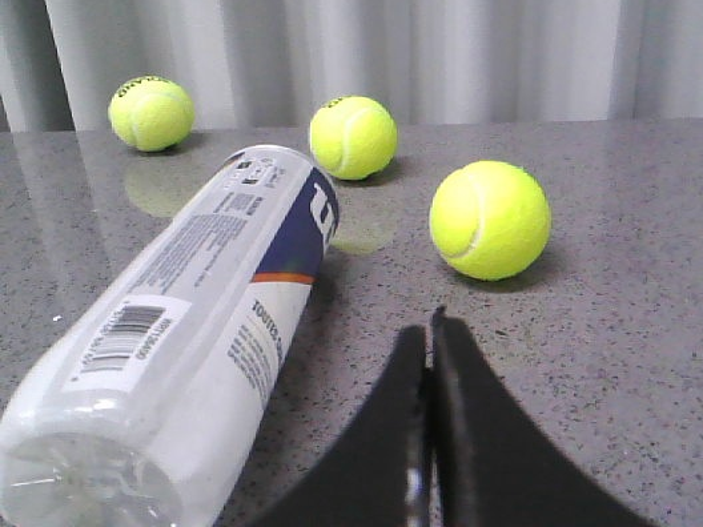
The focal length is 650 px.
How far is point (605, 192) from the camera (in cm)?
48.3
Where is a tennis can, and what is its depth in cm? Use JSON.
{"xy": [128, 427], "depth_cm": 18.3}
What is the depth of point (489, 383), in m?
0.090
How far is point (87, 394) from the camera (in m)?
0.187
